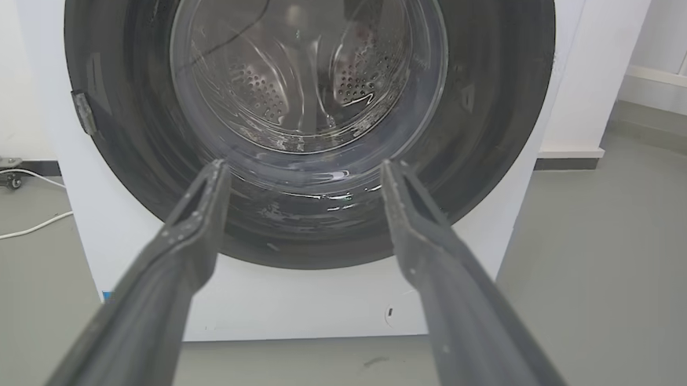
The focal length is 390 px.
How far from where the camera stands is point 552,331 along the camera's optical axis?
2.485 feet

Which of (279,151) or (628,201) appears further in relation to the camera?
(628,201)

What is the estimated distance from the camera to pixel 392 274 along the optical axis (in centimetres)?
61.5

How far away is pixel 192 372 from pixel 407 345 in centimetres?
36.4

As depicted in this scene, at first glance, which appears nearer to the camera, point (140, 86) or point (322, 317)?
point (140, 86)

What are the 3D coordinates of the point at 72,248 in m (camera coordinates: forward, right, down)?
(0.856, -0.626, 0.131)

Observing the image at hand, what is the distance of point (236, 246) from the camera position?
495 millimetres

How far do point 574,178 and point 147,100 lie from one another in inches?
49.82

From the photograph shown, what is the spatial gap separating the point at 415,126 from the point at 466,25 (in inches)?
5.03

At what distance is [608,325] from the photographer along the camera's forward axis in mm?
772

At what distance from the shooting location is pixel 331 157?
0.511m

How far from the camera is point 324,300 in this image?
0.632 metres

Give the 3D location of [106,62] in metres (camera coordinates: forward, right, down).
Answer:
(0.366, -0.245, -0.134)

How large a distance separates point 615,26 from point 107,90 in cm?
124.0

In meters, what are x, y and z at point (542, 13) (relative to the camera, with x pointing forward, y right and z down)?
(0.357, 0.189, -0.170)

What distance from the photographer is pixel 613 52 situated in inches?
42.43

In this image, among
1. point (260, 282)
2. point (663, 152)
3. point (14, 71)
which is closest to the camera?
point (260, 282)

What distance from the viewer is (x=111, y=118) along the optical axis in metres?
0.395

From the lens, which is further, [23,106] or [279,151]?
[23,106]

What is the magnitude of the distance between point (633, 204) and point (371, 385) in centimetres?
94.6

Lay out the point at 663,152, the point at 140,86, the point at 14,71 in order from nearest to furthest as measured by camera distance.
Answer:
the point at 140,86 < the point at 14,71 < the point at 663,152

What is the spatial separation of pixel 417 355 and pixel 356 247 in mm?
306

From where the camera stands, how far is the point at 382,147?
0.490 meters
